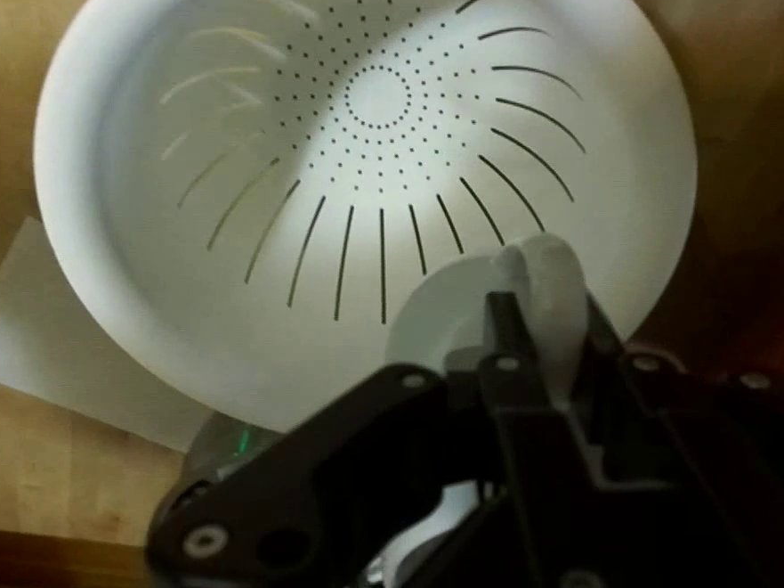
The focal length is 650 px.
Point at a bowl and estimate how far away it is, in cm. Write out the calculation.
Location: (69, 178)
Endpoints: (36, 189), (695, 189)
Apparent size = 695 - 36 = 659 px
Actual size ≈ 26.1 cm
Depth = focal length * actual size / apparent size = 650 * 26.1 / 659 = 25.7 cm
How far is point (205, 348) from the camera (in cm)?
32.7
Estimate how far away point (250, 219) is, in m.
0.40
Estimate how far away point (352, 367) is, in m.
0.38
